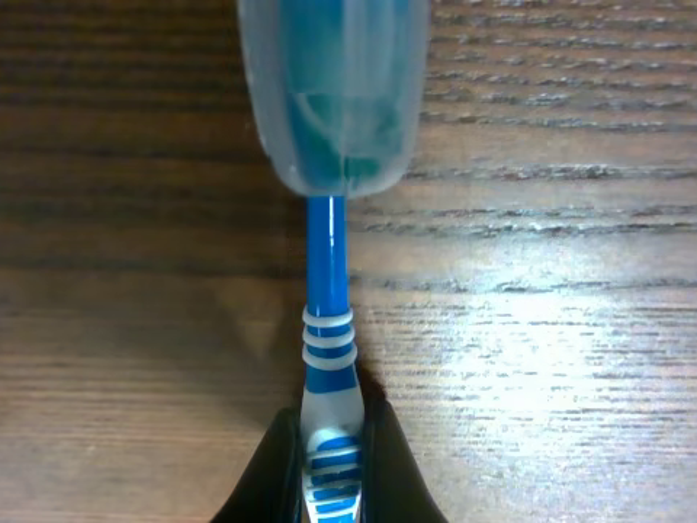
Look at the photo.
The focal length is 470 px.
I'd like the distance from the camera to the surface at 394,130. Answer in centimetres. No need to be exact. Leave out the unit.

7

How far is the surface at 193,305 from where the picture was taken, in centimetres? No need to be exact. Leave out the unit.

8

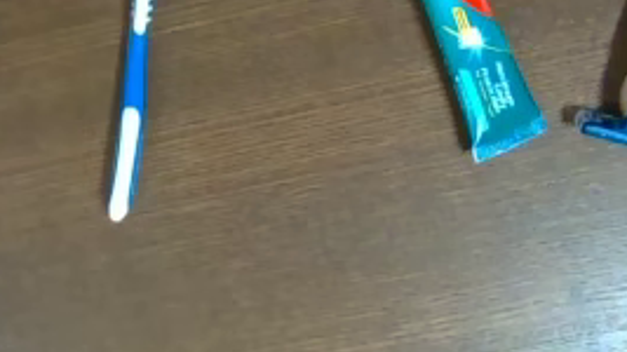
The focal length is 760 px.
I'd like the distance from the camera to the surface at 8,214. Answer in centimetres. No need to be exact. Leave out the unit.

34

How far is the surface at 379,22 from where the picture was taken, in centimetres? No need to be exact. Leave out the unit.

32

